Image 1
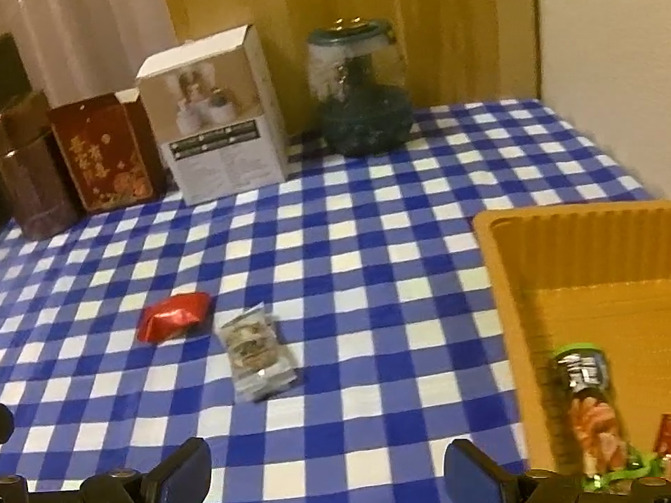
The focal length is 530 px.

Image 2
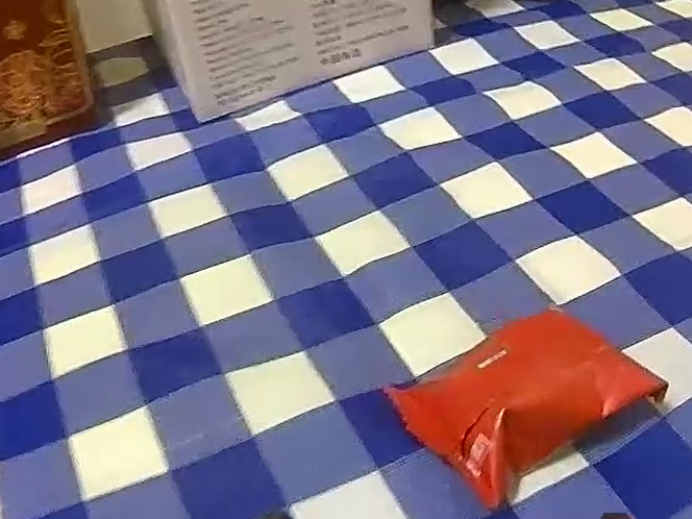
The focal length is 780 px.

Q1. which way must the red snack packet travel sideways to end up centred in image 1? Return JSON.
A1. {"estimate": "right"}

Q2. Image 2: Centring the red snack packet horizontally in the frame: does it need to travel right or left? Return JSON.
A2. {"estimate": "left"}

